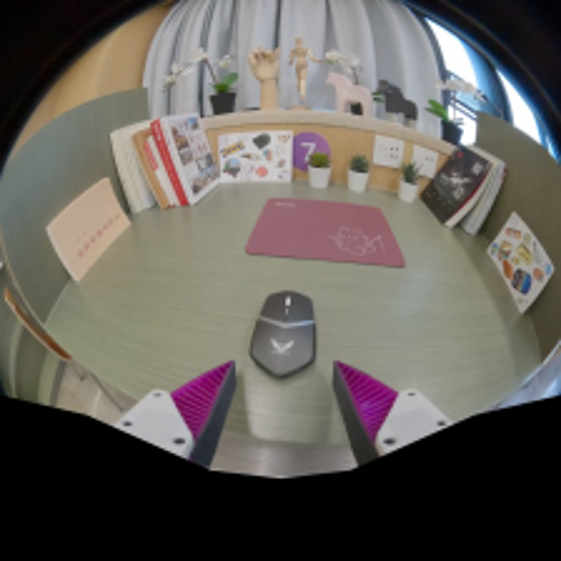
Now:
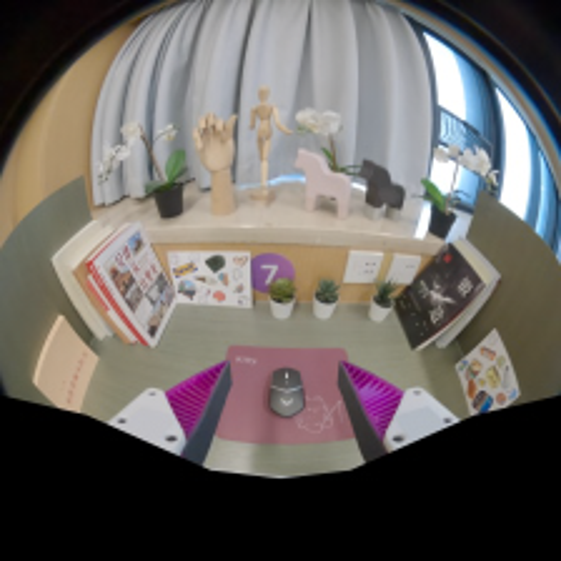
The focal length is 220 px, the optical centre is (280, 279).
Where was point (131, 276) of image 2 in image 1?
[187, 141]
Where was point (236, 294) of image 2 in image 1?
[278, 168]
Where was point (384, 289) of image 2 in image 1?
[409, 167]
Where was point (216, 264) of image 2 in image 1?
[262, 141]
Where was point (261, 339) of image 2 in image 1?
[300, 196]
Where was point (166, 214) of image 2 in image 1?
[219, 111]
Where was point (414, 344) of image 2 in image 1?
[443, 220]
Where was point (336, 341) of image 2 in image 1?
[371, 204]
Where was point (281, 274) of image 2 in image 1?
[319, 151]
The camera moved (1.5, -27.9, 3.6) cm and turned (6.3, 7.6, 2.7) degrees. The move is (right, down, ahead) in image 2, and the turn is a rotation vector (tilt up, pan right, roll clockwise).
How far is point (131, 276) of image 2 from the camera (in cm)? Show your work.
In image 1: (187, 141)
Lens distortion: too large to triangulate
Depth by eye ~ 39.3 cm
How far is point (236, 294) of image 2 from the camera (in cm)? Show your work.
In image 1: (278, 168)
Lens distortion: too large to triangulate
Depth by eye ~ 54.3 cm
